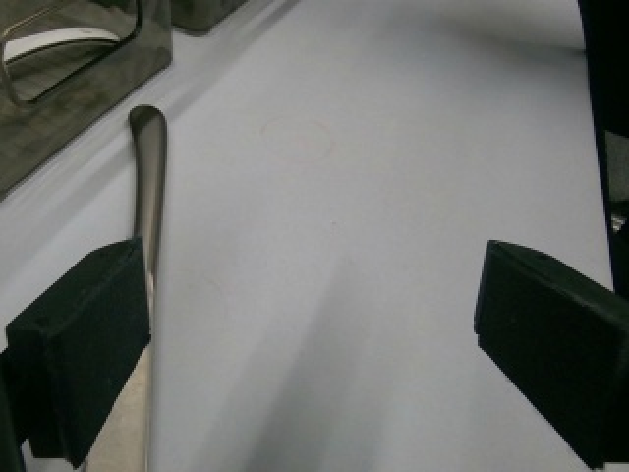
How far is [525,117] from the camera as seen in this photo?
29.5 centimetres

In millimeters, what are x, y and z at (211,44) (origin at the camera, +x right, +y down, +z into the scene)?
(-69, -128, 278)

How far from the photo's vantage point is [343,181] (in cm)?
22.2

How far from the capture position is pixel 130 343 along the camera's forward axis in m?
0.085

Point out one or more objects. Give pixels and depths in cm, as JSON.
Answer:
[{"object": "table knife", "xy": [146, 223], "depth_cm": 17.4}]

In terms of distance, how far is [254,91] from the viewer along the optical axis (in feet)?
0.836

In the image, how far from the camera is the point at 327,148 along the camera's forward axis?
9.27 inches

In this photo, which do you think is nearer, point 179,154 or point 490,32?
point 179,154

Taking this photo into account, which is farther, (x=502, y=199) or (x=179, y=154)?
(x=502, y=199)

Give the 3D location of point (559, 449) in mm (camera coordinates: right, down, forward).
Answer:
(87, 76, 160)

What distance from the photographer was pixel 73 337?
0.062m

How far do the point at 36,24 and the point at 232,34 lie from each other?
0.158m

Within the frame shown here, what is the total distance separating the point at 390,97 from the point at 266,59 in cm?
8.4

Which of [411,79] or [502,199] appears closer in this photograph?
[502,199]

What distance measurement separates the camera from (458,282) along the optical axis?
0.197 meters

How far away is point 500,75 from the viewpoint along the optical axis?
32.4cm

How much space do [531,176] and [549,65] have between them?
0.145m

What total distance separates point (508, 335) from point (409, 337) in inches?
3.46
